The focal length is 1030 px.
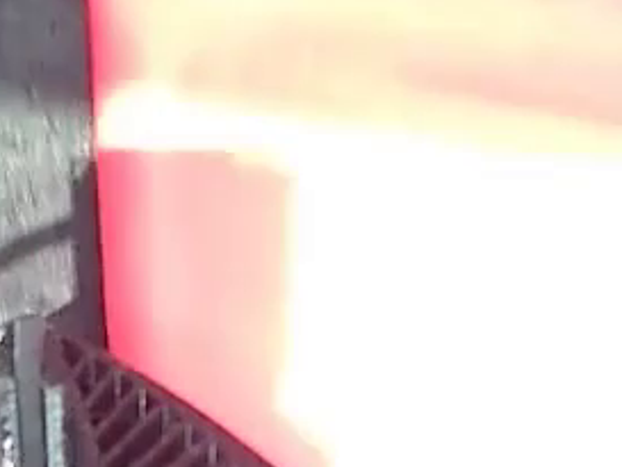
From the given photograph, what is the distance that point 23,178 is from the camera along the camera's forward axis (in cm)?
16.5

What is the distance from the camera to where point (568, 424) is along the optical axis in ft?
0.55

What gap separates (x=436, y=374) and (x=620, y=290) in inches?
1.15

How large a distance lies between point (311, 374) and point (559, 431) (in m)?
0.04

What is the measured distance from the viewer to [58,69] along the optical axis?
0.518 ft

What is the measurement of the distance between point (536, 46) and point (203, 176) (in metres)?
0.05

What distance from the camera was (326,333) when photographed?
154 millimetres

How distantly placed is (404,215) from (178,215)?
3.2 cm

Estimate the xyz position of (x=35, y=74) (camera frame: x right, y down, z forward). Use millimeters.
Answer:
(-43, -25, 157)

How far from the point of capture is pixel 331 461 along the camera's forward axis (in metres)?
0.16

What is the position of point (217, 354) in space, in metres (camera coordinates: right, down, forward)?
(-0.014, 0.018, 0.152)

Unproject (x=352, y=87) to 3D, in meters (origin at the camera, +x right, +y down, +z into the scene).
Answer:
(0.006, -0.020, 0.148)

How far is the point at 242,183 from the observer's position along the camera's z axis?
0.15m

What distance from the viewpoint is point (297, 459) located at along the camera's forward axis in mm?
158

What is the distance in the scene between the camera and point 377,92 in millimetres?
148

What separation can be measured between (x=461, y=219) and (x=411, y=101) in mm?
19

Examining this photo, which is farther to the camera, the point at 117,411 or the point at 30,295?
the point at 30,295

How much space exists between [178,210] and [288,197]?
16 millimetres

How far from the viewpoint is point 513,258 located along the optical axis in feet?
0.52
